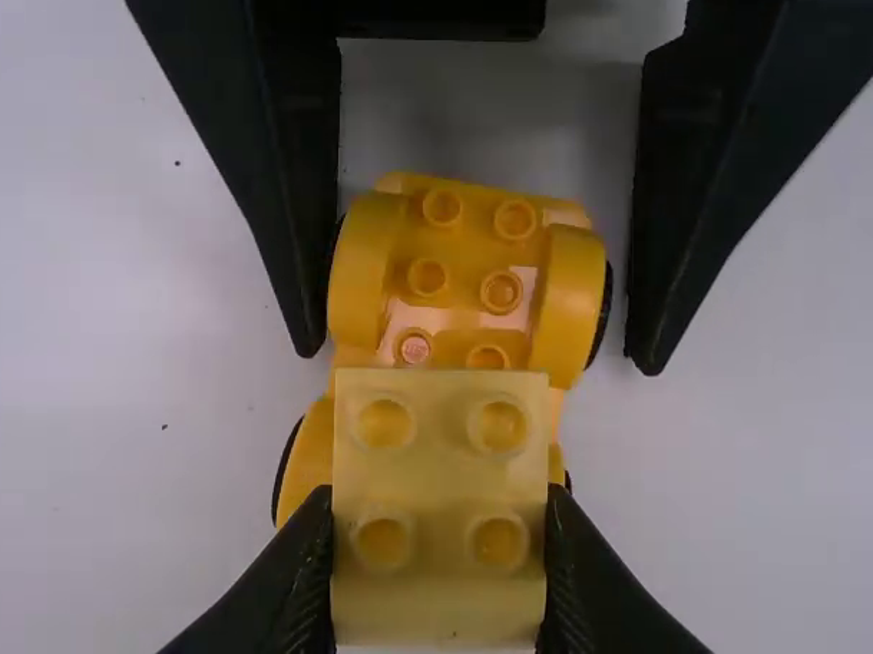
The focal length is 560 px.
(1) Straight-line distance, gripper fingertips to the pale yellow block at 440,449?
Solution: 18 millimeters
